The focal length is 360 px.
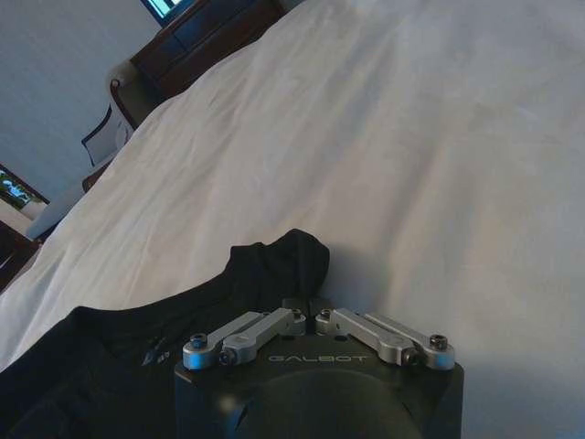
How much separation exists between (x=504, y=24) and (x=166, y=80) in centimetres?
283.9

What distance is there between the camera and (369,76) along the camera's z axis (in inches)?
16.61

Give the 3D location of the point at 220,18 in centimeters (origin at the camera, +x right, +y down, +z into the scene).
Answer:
(-47.1, -143.3, 250.2)

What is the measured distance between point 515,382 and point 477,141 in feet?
0.55

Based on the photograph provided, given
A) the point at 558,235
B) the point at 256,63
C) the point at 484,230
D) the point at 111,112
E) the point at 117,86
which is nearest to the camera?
the point at 558,235

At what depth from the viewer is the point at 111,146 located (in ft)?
11.29

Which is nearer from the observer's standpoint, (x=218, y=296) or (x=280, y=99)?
(x=218, y=296)

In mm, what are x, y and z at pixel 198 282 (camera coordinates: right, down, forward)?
(-81, 55, 327)

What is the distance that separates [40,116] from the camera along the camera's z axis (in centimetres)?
338.7

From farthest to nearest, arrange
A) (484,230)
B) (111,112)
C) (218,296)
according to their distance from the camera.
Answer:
(111,112), (218,296), (484,230)

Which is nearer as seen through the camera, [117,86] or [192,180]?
[192,180]

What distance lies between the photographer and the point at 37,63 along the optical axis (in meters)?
3.10

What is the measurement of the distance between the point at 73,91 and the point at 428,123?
3.78m

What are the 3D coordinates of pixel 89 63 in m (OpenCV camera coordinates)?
(-1.742, -1.393, 3.114)

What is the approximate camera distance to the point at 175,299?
308 millimetres

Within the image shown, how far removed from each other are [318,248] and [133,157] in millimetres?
970

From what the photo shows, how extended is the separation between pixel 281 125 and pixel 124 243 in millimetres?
275

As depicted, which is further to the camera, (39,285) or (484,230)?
(39,285)

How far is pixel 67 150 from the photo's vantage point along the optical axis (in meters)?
3.60

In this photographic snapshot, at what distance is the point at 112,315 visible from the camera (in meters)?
0.33

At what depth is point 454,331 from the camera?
171mm

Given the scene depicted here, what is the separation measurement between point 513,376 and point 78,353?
33.9 centimetres

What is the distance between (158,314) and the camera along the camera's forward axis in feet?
1.02
